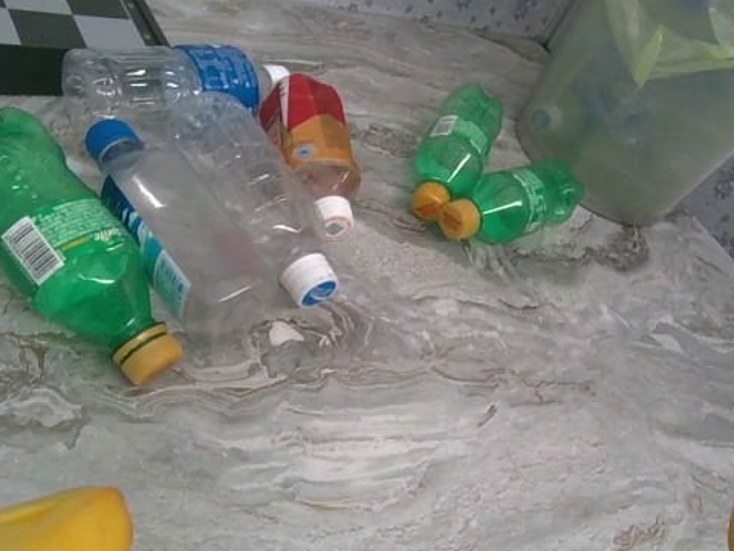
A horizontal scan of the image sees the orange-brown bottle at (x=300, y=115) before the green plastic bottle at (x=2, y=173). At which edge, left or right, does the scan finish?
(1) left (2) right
1
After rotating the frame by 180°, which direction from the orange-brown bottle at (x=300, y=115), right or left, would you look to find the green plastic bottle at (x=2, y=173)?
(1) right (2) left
1
